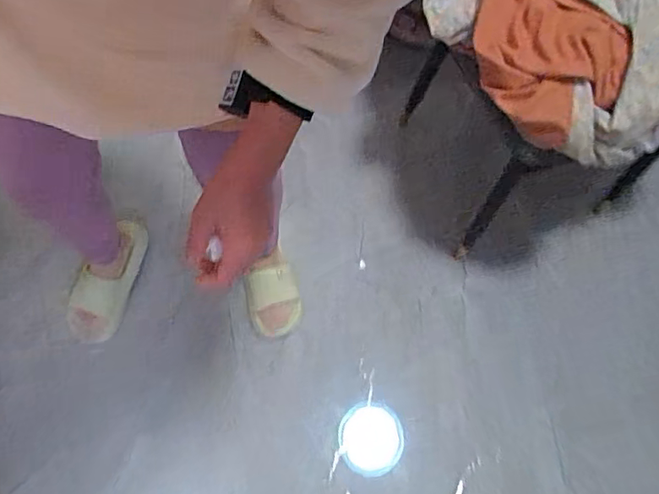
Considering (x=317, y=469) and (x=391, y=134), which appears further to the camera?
(x=391, y=134)

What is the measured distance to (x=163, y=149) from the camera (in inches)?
48.48

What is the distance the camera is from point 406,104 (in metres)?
1.156

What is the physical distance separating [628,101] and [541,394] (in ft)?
2.012

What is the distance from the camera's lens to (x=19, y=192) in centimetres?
67.6

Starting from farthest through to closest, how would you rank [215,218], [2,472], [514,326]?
[514,326] → [2,472] → [215,218]

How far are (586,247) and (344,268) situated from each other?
0.508 meters

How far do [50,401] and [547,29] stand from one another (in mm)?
1051

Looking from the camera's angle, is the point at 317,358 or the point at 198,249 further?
the point at 317,358

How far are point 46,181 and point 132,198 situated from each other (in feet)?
1.696

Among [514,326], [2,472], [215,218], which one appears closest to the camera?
[215,218]

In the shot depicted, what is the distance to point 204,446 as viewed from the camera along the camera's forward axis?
1.021 m

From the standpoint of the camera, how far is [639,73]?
2.300 feet

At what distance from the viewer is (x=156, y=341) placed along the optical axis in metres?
1.089

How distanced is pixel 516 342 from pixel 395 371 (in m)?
0.266

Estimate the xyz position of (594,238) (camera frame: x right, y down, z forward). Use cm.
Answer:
(55.2, -1.9, 116.6)

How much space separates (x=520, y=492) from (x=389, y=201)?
0.612m

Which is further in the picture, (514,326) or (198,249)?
(514,326)

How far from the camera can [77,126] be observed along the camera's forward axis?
0.533m

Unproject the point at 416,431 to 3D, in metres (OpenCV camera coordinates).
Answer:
(0.166, 0.355, 1.082)

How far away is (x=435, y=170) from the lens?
3.709 ft

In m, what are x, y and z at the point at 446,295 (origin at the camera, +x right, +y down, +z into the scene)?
(0.242, 0.099, 1.156)

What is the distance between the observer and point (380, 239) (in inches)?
46.56
